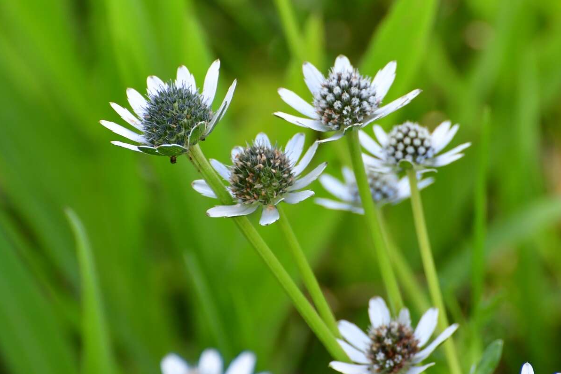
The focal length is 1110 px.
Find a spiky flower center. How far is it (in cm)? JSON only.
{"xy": [174, 114], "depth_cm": 16.5}
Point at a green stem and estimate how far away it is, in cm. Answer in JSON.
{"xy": [374, 221], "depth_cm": 16.6}
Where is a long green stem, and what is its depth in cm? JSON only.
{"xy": [306, 272], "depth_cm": 15.9}
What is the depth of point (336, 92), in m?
0.172
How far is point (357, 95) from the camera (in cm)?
17.2
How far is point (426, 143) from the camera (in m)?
0.181
